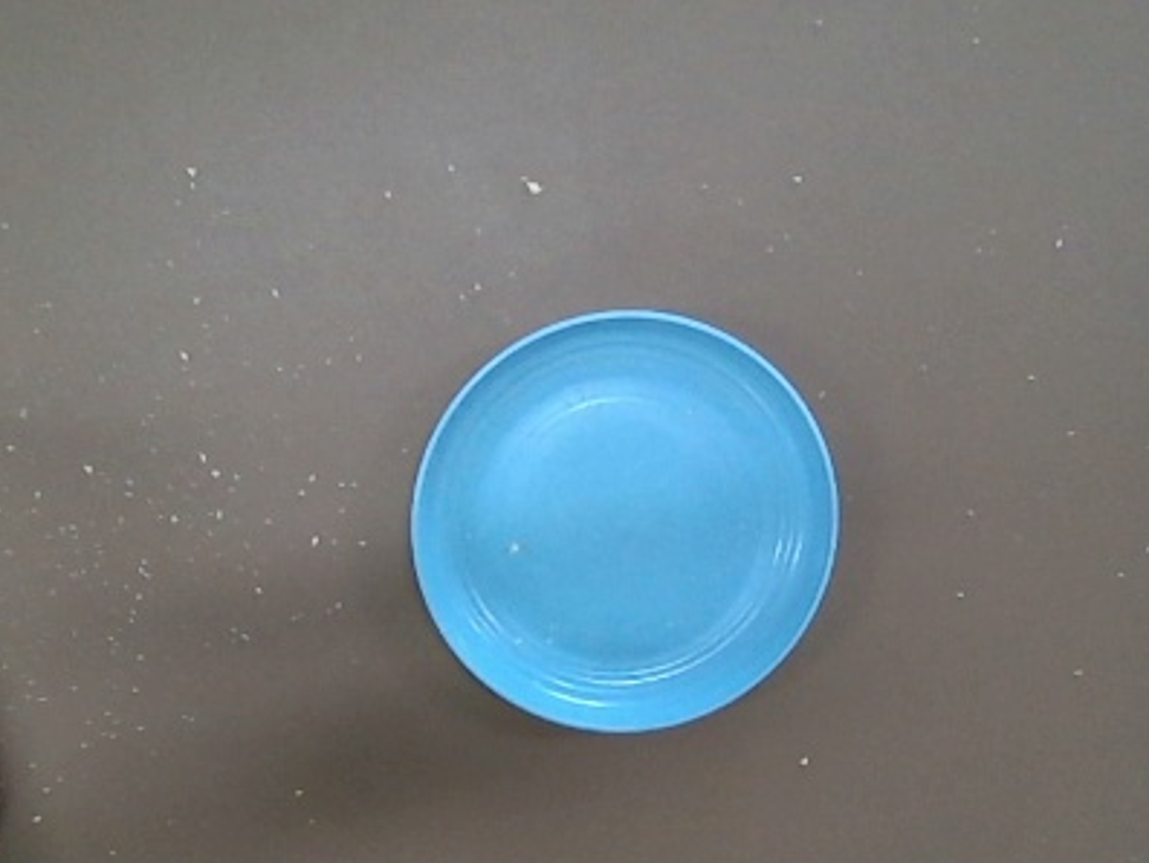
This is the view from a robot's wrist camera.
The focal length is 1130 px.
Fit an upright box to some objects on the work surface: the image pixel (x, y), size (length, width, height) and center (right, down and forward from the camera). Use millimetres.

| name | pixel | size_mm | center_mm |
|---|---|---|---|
| blue plate | [620, 522] | [193, 192, 19] | [23, 44, 533] |

